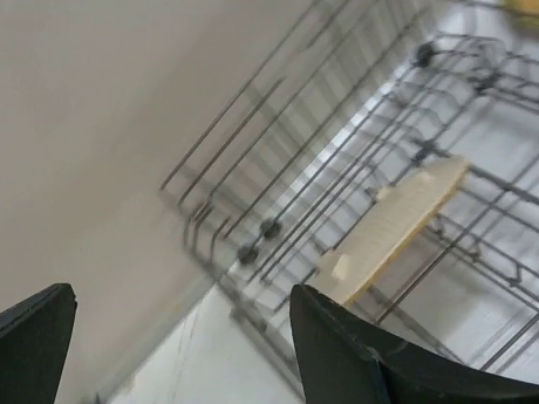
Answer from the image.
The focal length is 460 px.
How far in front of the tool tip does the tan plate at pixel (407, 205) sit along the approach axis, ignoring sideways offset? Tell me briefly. About 0.203 m.
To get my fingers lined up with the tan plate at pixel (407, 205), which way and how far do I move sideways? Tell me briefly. About 0.188 m right.
